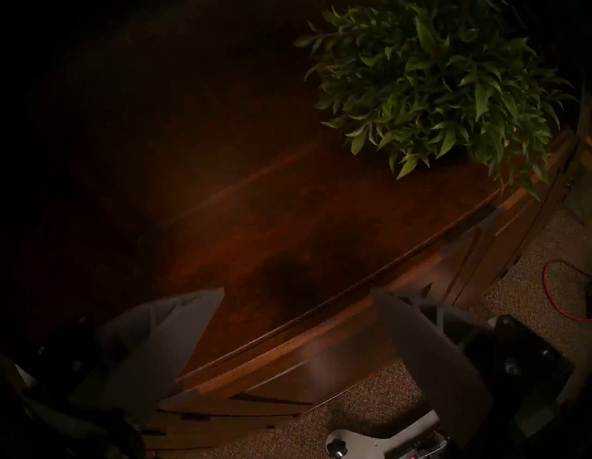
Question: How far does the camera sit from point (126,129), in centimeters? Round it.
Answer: roughly 28 centimeters

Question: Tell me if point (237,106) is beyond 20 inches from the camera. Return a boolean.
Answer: false

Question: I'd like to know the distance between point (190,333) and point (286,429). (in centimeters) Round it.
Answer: roughly 94 centimeters

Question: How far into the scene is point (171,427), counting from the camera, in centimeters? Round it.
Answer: roughly 25 centimeters

